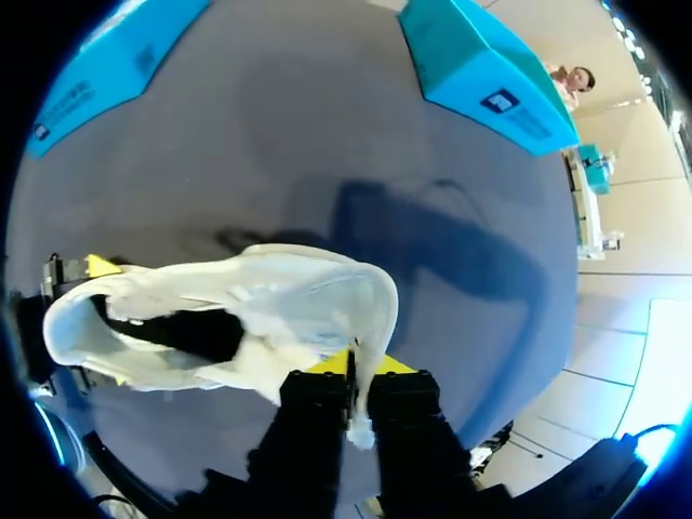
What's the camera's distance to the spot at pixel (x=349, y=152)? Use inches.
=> 8.8 in
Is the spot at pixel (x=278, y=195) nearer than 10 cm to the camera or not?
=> no
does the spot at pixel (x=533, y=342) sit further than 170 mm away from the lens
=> yes
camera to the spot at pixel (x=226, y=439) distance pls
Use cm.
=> 16.9 cm
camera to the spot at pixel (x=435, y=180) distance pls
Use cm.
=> 26.4 cm
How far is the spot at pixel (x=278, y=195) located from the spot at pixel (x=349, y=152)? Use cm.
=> 8.9 cm
